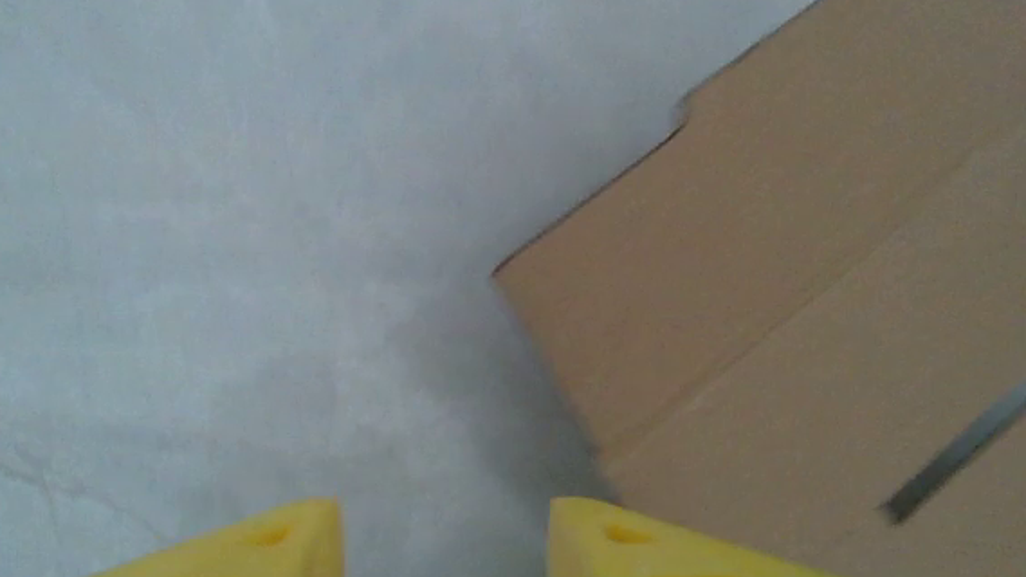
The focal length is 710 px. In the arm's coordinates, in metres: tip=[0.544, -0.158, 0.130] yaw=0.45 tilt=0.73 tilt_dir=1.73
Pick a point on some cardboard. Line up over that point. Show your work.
Cardboard: pixel (779, 311)
Spot straight below the gripper: (351, 488)
Gap right in the picture ≈ 0.074 m
Gap up in the picture ≈ 0.035 m
Picture right, in the arm's axes = (cos(yaw), sin(yaw)) = (cos(0.45), sin(0.45)) = (0.900, 0.435)
Picture up, in the arm's axes = (-sin(yaw), cos(yaw)) = (-0.435, 0.900)
Move = gap right * picture right + gap up * picture up = 0.074 * (0.900, 0.435) + 0.035 * (-0.435, 0.900) = (0.051, 0.064) m
Target = tip + move = (0.544, -0.158) + (0.051, 0.064) = (0.595, -0.094) m
Distance to move = sqrt(0.051^2 + 0.064^2) = 0.082 m
Lined up already (within 0.02 m)? 0.082 >= 0.02, so no
